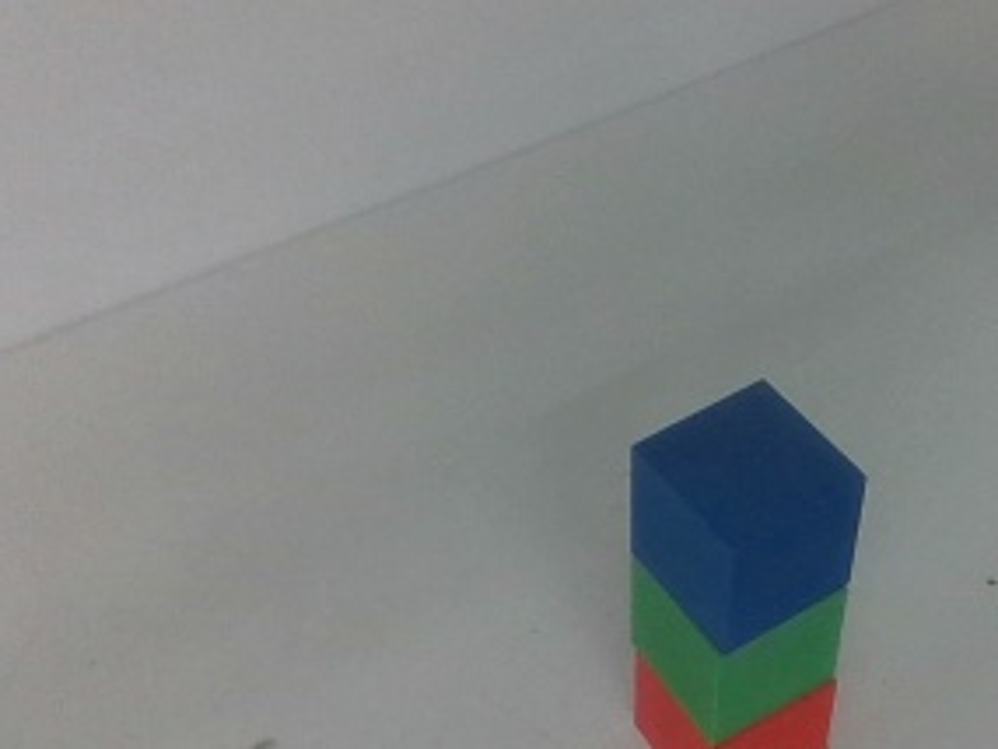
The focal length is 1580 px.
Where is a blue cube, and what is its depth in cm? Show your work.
Location: (744, 484)
Opposite edges: (694, 418), (804, 610)
Apparent size = sqrt((804 - 694)^2 + (610 - 418)^2) = 221 px
Real size: about 6.7 cm
Distance from the camera = focal length * real size / apparent size = 1580 * 6.7 / 221 = 47.9 cm
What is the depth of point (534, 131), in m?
0.801
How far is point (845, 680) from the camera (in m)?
0.585
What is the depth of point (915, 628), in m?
0.601
